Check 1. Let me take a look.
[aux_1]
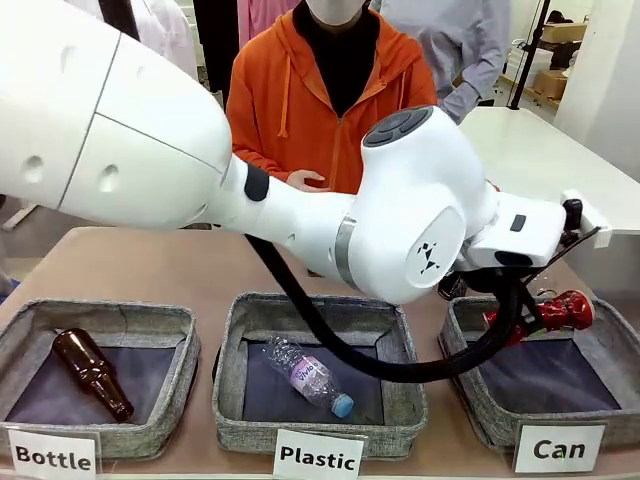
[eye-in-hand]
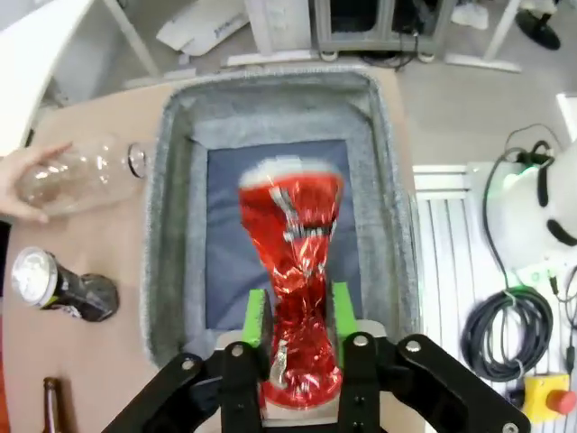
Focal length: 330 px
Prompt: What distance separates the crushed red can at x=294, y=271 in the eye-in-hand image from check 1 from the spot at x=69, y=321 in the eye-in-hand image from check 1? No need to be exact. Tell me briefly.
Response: Roughly 14 in in a straight line.

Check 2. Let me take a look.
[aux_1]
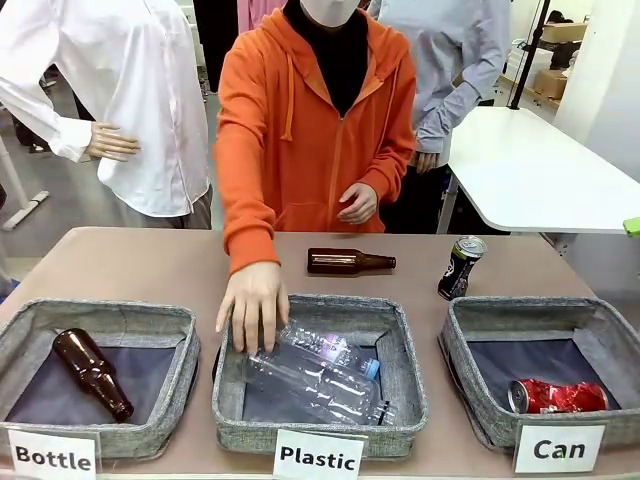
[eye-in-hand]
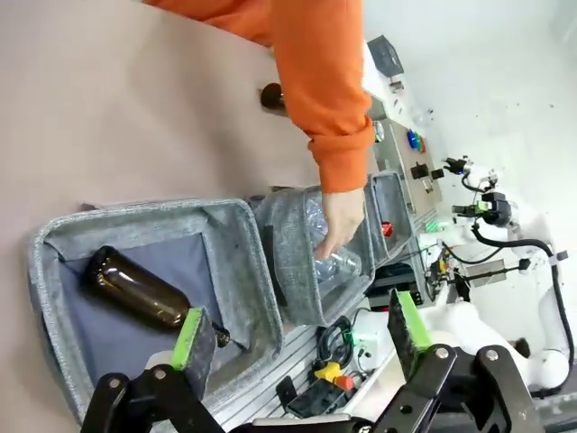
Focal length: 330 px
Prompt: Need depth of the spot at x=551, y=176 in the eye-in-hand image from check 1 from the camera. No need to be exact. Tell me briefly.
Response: Close to 12 in.

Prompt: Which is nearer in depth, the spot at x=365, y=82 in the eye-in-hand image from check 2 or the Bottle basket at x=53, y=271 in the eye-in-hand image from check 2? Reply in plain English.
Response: The Bottle basket at x=53, y=271 in the eye-in-hand image from check 2.

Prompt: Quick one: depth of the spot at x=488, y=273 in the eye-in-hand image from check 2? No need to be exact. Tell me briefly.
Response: Close to 86 in.

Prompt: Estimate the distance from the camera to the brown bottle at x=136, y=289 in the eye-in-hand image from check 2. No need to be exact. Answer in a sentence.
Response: Its depth is about 12 in.

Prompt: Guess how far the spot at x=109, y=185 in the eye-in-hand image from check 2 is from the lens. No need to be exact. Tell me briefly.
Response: 14 in.

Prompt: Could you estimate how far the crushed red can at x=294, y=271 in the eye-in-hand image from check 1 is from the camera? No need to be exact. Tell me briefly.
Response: Estimated at 6 in.

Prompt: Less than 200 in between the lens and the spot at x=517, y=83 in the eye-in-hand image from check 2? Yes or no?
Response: Yes.

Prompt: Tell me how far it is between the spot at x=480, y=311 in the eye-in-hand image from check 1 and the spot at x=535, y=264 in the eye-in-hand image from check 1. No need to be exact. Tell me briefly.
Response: Around 4 in, point to point.

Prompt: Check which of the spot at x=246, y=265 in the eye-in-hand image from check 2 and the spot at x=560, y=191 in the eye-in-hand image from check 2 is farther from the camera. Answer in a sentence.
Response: The farther one is the spot at x=560, y=191 in the eye-in-hand image from check 2.

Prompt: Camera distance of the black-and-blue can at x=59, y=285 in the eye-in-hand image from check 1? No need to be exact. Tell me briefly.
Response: 9 in.

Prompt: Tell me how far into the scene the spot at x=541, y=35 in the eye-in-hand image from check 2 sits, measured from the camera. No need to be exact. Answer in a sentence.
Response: It's 88 in away.

